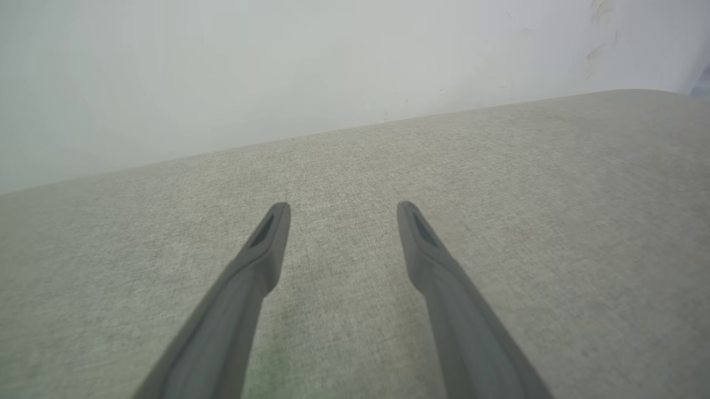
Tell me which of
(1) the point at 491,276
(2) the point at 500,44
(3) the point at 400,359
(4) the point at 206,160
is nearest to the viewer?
(3) the point at 400,359

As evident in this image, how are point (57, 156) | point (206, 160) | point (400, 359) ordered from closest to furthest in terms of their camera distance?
1. point (400, 359)
2. point (206, 160)
3. point (57, 156)

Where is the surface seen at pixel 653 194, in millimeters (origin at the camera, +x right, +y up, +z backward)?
(204, -2, -174)

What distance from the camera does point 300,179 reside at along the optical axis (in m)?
0.21

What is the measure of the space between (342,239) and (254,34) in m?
0.35

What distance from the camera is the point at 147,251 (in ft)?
0.51

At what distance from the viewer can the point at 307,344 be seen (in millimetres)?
108

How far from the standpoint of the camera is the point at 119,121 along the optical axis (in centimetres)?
37.4

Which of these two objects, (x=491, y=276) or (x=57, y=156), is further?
(x=57, y=156)

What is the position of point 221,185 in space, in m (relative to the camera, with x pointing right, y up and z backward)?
(-0.106, 0.005, -0.213)

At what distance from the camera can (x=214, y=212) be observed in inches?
7.17

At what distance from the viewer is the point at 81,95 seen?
345mm

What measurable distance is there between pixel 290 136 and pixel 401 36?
0.24 meters

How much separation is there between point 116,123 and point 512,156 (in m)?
0.50

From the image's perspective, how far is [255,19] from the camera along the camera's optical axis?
35.8 centimetres

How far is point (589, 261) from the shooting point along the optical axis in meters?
0.13

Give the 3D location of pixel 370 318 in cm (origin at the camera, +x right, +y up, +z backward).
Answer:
(0.7, -5.4, -11.6)

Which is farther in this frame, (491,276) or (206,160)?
(206,160)

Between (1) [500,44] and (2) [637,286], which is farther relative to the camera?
(1) [500,44]

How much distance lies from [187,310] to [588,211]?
0.23 meters

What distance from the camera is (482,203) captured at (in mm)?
174

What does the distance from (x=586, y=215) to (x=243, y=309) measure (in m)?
0.19

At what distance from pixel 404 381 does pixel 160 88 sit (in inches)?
17.81
